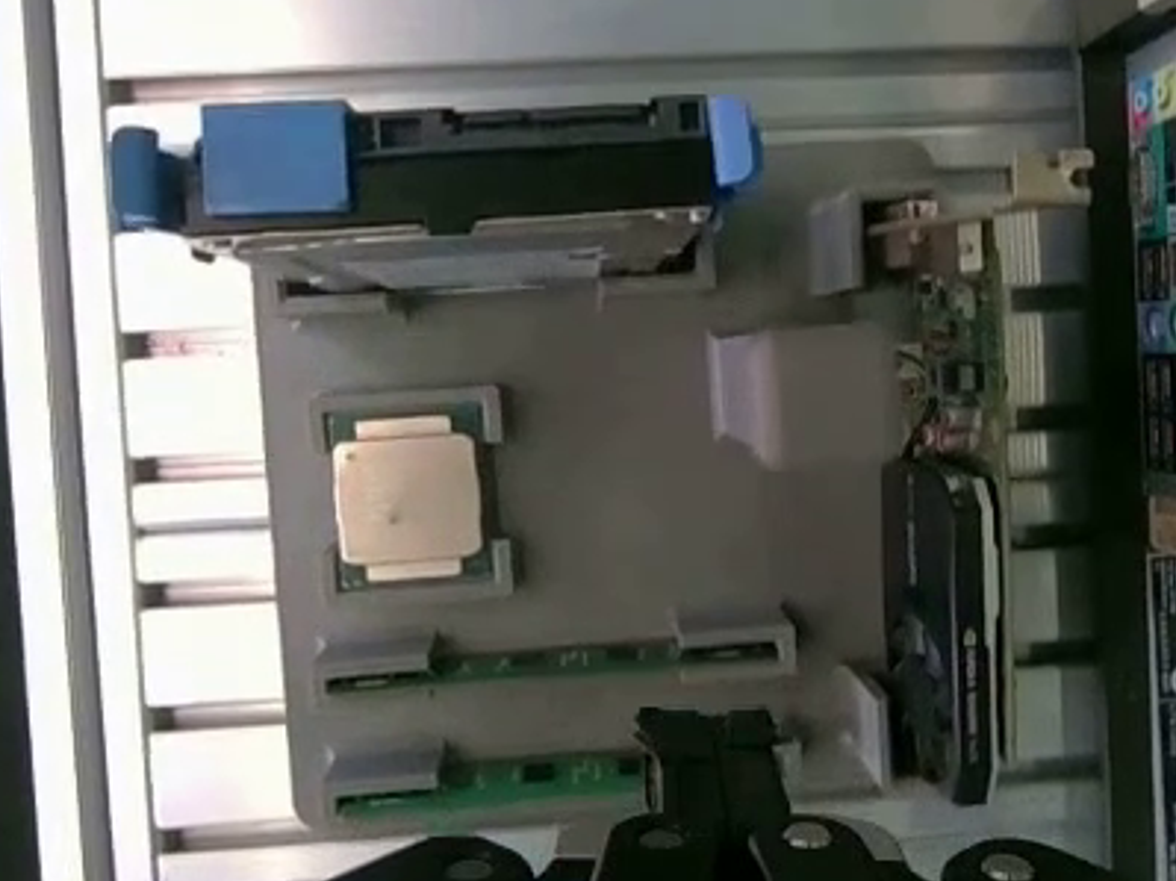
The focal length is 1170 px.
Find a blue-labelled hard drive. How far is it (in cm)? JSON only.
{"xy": [461, 181], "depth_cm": 21.8}
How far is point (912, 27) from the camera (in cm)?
38.1
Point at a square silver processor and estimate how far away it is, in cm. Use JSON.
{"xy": [405, 499], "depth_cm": 35.1}
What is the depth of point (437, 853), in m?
0.10
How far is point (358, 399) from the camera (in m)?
0.35
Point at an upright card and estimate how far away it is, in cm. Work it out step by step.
Location: (944, 614)
Endpoints: (939, 454), (949, 796)
Size in pixels = √((949 - 939)² + (796 - 454)²) = 342 px
True size ≈ 9.3 cm
Distance = focal length · true size / size in pixels = 1170 · 9.3 / 342 = 31.8 cm
